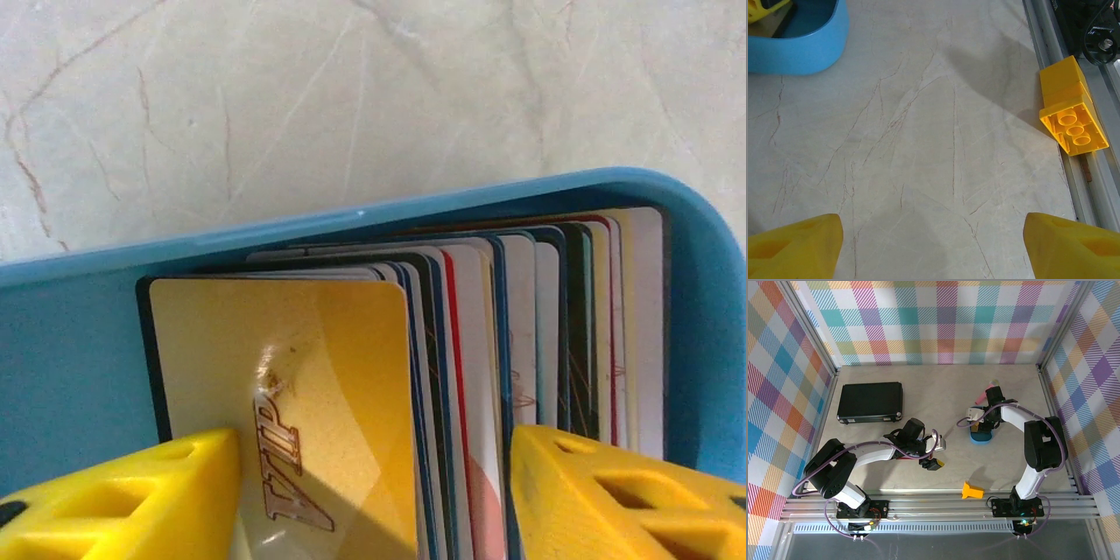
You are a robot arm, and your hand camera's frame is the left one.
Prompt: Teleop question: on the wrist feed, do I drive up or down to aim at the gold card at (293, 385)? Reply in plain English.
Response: Up, in the camera frame.

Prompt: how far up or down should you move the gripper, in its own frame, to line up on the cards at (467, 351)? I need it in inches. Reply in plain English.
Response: 0.9 inches up.

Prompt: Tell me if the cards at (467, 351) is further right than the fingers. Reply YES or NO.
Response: YES

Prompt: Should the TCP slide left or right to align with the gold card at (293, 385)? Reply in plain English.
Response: Looks like left.

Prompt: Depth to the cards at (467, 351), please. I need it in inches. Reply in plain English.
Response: Around 3.4 inches.

